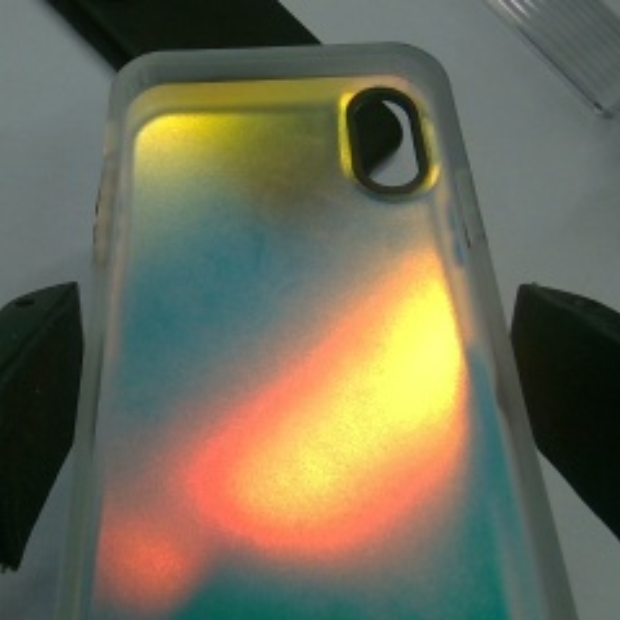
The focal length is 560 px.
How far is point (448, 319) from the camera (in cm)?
8.7
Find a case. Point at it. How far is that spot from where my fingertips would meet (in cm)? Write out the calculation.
Where the fingertips would meet: at (287, 320), depth ~ 11.2 cm
Case: at (298, 388), depth ~ 8.5 cm
Ahead = object depth - fingertip depth = 8.5 - 11.2 = -2.7 cm
Right of the fingertips ~ -0.1 cm
Down from the fingertips ~ 1.0 cm
Straight-line distance = sqrt(ahead**2 + right**2 + down**2) = sqrt((-2.7)**2 + (-0.1)**2 + 1.0**2) = 2.9 cm
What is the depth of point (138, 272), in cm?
9.4
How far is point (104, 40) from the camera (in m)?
0.191
